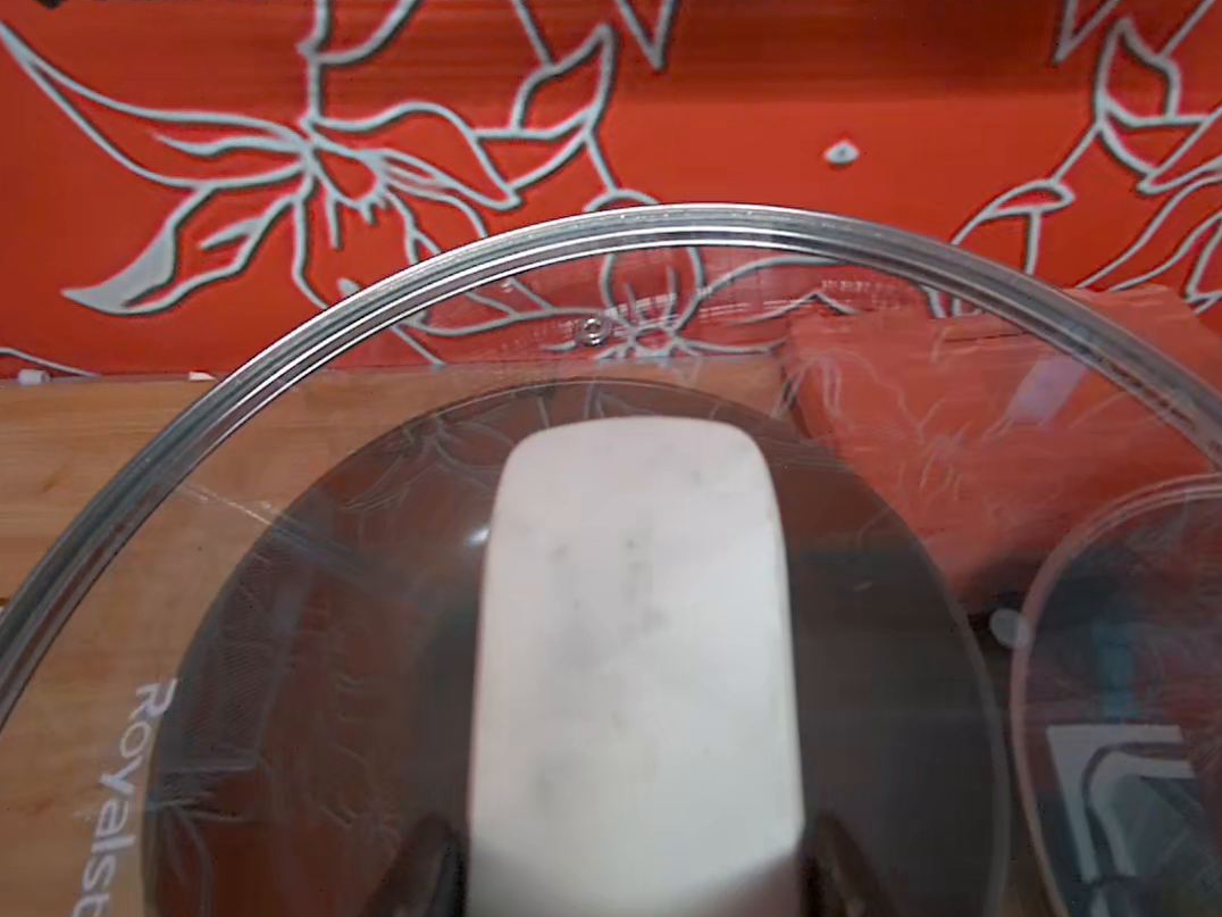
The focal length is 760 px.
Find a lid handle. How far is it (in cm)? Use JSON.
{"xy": [632, 636], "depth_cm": 9.4}
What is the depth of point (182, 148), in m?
0.451
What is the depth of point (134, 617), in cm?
15.8
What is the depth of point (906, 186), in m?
0.496
